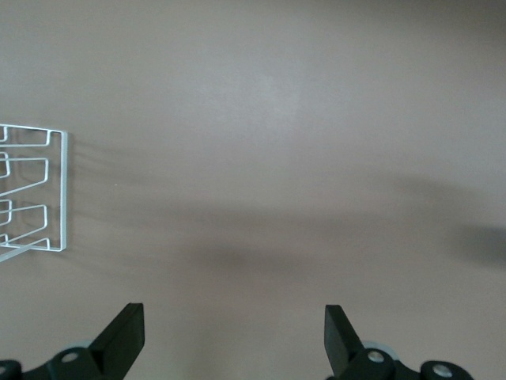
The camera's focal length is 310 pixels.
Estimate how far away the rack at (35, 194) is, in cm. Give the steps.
True size: about 23.1 cm
Edge pixels: (34, 127), (34, 249)
Size in pixels = 249 - 127 = 122 px
Distance from the camera = focal length * true size / size in pixels = 310 * 23.1 / 122 = 58.7 cm
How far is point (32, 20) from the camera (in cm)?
52.6
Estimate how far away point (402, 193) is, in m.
0.566
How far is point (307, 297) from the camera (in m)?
0.598
